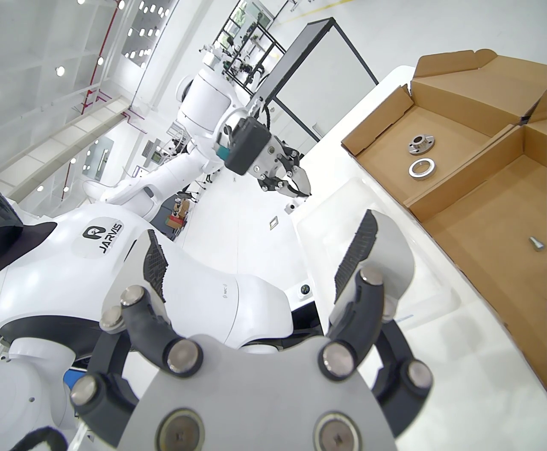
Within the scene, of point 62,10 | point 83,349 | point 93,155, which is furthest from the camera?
point 93,155

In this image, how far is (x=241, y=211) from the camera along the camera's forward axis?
3368 millimetres

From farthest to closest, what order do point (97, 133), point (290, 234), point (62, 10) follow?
1. point (97, 133)
2. point (62, 10)
3. point (290, 234)

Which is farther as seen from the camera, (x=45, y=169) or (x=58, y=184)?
(x=58, y=184)

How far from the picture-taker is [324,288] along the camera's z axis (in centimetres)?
50.1

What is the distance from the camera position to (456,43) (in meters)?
1.300

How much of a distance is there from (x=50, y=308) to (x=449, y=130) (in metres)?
0.822

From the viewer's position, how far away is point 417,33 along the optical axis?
1674mm

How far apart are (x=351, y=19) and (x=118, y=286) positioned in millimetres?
4521

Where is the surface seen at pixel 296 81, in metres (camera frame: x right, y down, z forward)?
(0.157, -0.590, 0.855)

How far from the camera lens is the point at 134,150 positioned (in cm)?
570.7

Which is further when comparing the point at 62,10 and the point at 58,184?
the point at 58,184

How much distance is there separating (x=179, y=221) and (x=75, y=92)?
3.637 metres

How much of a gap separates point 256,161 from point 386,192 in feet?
1.079

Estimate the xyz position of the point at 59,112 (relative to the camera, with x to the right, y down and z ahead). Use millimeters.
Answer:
(-4377, -2349, 4266)

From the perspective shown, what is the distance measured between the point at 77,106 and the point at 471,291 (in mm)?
7021

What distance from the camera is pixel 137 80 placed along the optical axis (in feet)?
16.447

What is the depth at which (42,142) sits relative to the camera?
392.2 centimetres

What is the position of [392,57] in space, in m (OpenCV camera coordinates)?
(1.296, -1.571, 1.836)

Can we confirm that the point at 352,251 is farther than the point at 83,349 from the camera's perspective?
No

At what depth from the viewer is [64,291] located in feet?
0.999

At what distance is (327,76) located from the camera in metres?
0.869

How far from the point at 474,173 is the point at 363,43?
10.105ft
